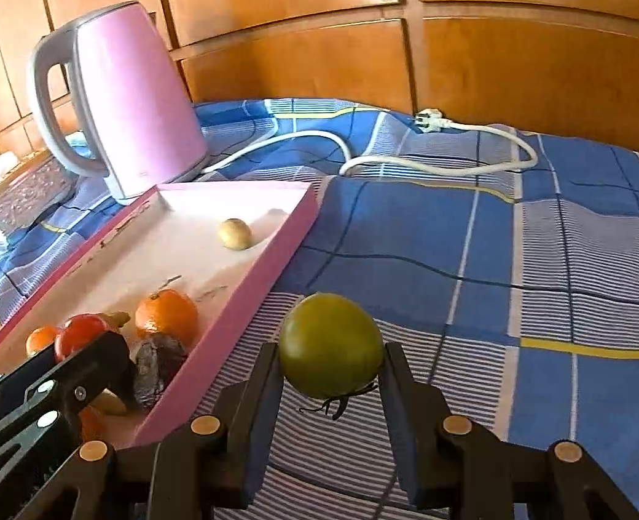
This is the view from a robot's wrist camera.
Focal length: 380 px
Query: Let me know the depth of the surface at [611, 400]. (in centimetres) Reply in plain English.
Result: The surface at [611, 400] sits about 14.3 centimetres away.
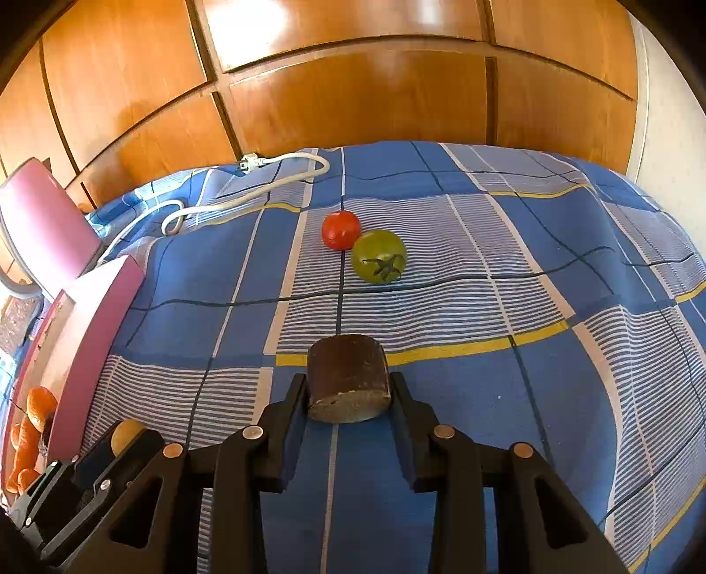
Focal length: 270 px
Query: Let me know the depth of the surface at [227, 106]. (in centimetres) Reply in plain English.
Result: The surface at [227, 106] sits about 28.6 centimetres away.
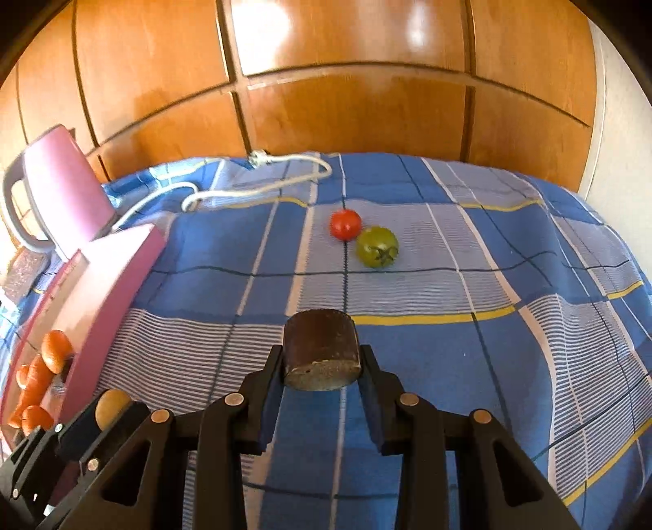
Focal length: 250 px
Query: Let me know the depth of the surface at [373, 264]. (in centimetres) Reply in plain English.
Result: The surface at [373, 264] sits about 18.7 centimetres away.
